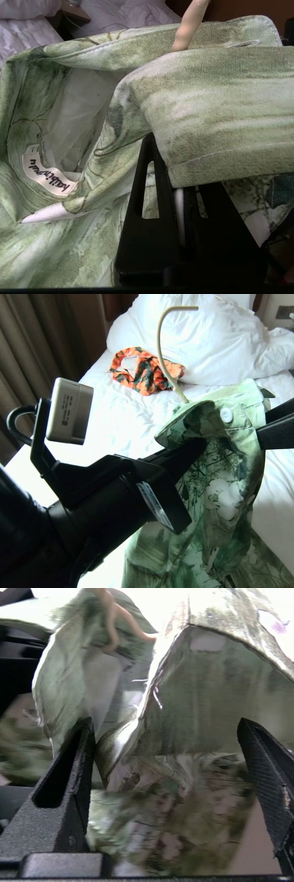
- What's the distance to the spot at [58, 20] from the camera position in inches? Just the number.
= 64
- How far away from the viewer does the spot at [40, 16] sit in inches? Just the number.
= 41
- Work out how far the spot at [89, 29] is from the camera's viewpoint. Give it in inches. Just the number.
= 66
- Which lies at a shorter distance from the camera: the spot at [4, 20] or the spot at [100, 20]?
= spot at [4, 20]
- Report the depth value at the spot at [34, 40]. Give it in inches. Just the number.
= 34
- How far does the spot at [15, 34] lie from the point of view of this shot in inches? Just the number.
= 33
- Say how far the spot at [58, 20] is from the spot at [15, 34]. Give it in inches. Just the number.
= 36
